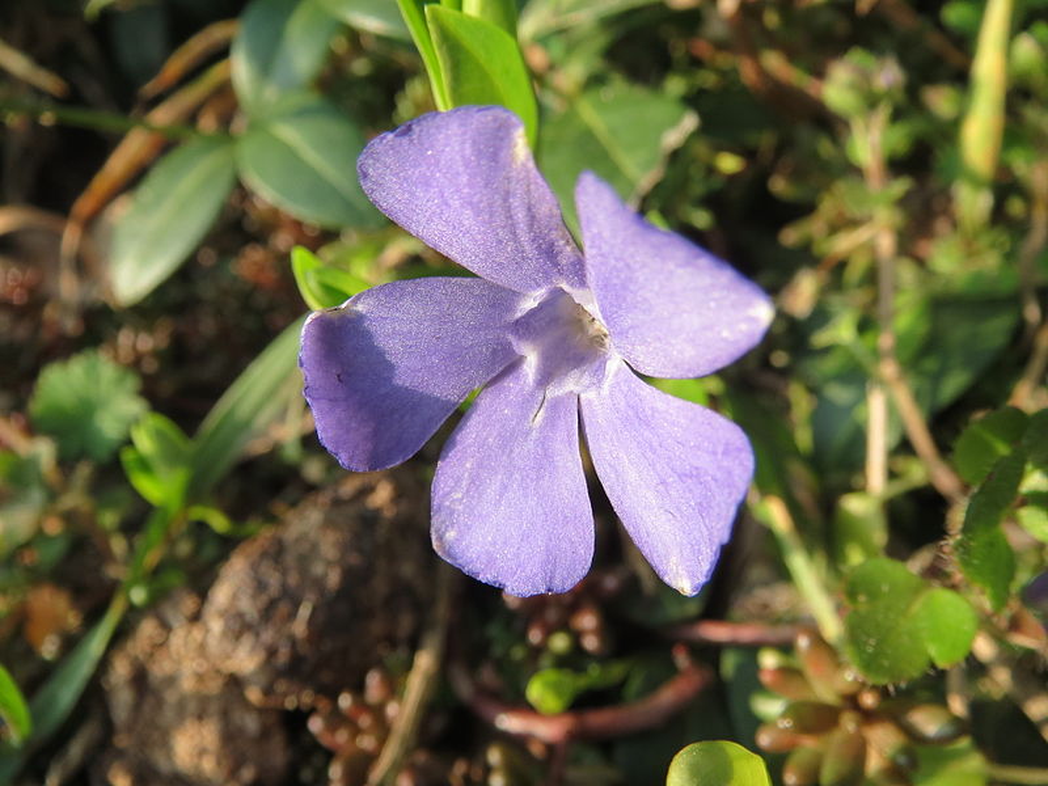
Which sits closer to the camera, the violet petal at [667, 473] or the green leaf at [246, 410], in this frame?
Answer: violet petal
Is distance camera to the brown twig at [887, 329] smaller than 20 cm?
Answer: Yes
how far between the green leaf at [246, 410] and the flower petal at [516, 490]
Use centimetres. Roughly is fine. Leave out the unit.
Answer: 3
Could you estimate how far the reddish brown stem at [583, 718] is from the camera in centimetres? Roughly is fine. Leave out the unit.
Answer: 10
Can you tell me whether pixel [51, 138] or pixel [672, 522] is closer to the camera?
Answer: pixel [672, 522]
